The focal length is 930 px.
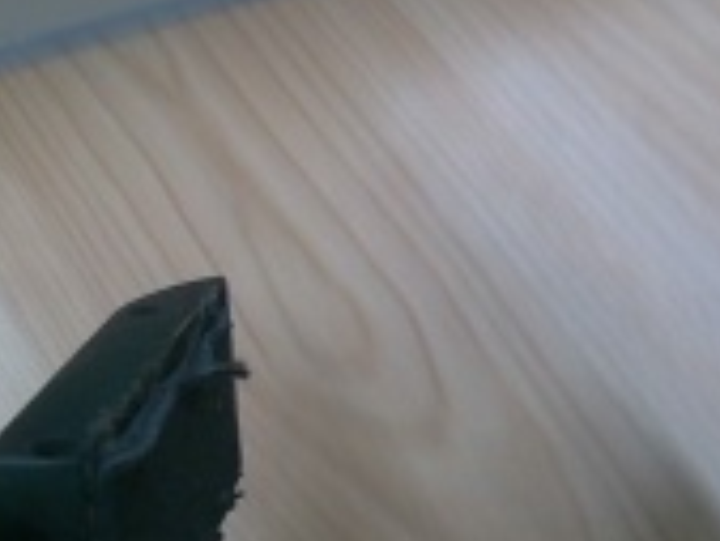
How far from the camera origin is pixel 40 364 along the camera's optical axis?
13.1 centimetres

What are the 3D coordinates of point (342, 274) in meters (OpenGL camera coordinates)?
(-0.002, -0.001, -0.134)

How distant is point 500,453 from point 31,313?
6.8 centimetres

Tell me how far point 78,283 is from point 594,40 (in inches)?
3.49

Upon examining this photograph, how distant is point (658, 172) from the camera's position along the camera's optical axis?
5.44 inches

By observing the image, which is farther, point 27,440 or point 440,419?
point 440,419

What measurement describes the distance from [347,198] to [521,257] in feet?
0.09

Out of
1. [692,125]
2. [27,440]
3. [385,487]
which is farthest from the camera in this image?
[692,125]

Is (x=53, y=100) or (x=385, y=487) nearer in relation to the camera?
(x=385, y=487)

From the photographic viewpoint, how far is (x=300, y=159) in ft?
0.47

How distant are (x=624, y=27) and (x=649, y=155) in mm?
25

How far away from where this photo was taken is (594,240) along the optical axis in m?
0.13

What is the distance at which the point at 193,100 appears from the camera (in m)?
0.15

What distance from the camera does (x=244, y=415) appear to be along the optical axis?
0.13 meters

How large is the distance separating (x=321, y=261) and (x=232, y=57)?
40 millimetres

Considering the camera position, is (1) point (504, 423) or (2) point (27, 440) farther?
(1) point (504, 423)

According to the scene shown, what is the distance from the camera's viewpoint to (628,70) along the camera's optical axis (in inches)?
5.76

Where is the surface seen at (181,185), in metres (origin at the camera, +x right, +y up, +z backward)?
(-0.026, 0.013, -0.142)

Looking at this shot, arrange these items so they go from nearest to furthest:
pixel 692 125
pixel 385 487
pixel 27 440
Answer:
pixel 27 440 < pixel 385 487 < pixel 692 125

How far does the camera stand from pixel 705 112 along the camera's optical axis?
14.2 centimetres

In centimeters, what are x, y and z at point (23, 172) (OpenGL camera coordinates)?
(-5.0, 1.5, -14.4)

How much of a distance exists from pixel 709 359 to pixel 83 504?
0.297ft

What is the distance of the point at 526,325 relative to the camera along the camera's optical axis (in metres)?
0.13
